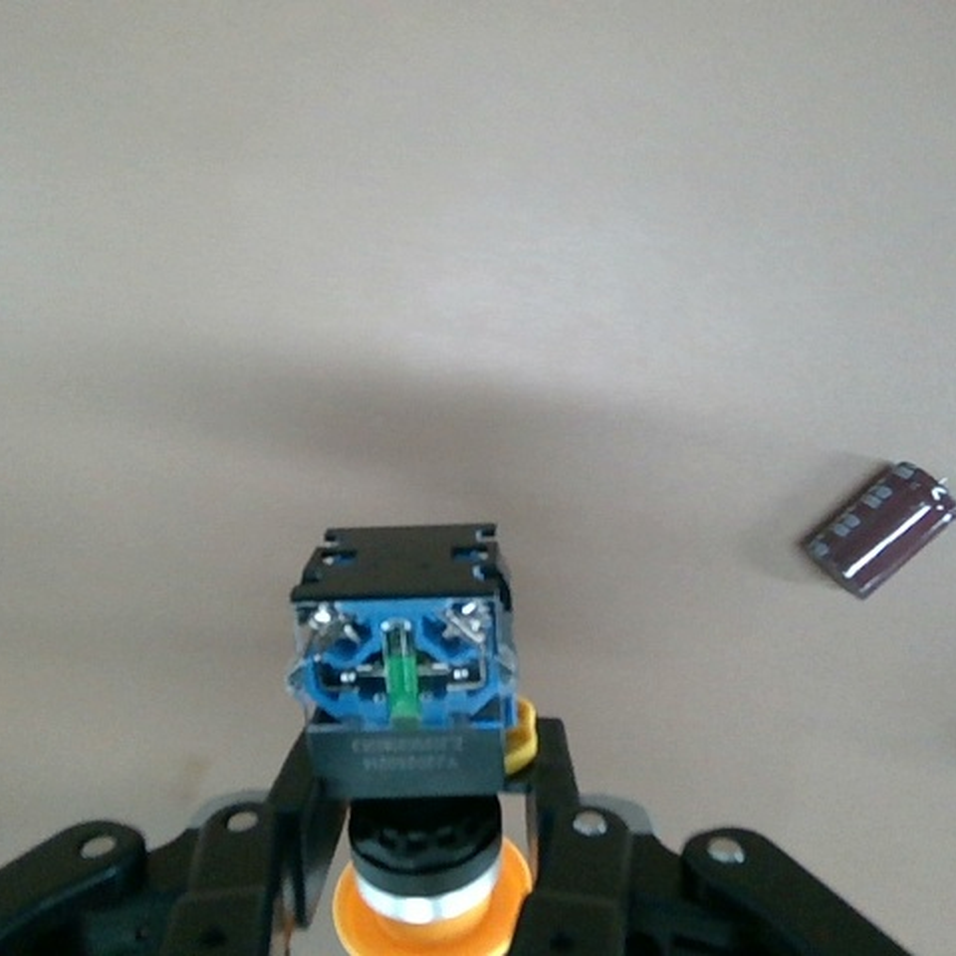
Compute the position of the yellow button relative to the camera in centimeters. Axis convention: x right, y down, z forward.
Answer: (-1.4, 4.5, 12.9)
Provide the 3D position vector of the dark cylinder in the camera's frame, axes x right, y down, z forward, in centimeters.
Answer: (15.0, 1.8, 29.7)
